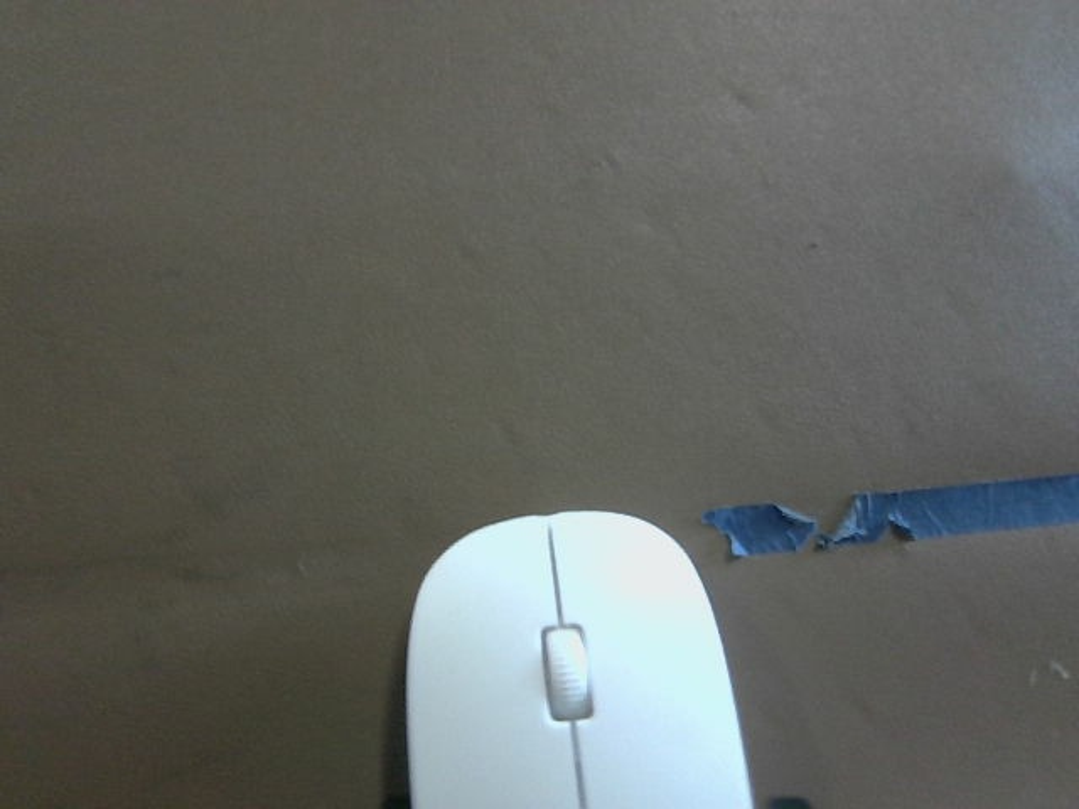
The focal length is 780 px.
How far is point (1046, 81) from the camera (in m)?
0.167
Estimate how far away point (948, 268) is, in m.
0.163
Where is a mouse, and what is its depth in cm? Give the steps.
Position in the image: (567, 678)
Opposite edges: (407, 659), (724, 659)
Size in pixels = 724 − 407 = 317 px
Real size ≈ 5.6 cm
Distance from the camera = focal length × real size ÷ size in pixels = 780 × 5.6 ÷ 317 = 13.8 cm
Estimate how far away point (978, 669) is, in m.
0.155
